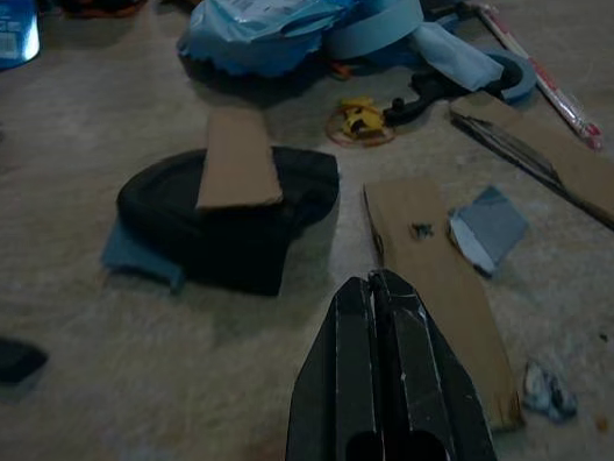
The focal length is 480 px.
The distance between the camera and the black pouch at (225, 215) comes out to 9.2 inches.
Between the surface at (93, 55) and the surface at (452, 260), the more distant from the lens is the surface at (93, 55).
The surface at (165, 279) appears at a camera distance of 10.1 inches.
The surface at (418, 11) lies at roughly 14.0 inches from the camera.
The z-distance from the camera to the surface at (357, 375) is 3.0 inches.
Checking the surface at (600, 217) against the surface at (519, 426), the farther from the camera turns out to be the surface at (600, 217).
